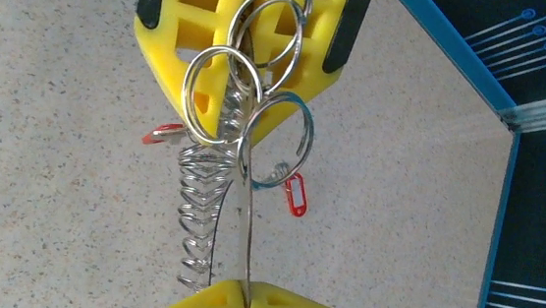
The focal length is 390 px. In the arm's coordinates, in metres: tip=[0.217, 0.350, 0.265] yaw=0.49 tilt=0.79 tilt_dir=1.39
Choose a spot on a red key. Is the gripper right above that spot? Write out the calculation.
Red key: pixel (294, 195)
Spot straight below the gripper: (78, 237)
Gap right in the image ≈ 0.217 m
Gap up in the image ≈ 0.035 m
Image right, in the arm's axes = (cos(yaw), sin(yaw)) = (cos(0.49), sin(0.49)) = (0.882, 0.471)
Image up, in the arm's axes = (-sin(yaw), cos(yaw)) = (-0.471, 0.882)
Move = gap right * image right + gap up * image up = 0.217 * (0.882, 0.471) + 0.035 * (-0.471, 0.882) = (0.175, 0.133) m
Target = tip + move = (0.217, 0.350) + (0.175, 0.133) = (0.392, 0.483) m
Distance to move = sqrt(0.175^2 + 0.133^2) = 0.220 m
Lined up (within 0.02 m)? 0.220 >= 0.02, so no
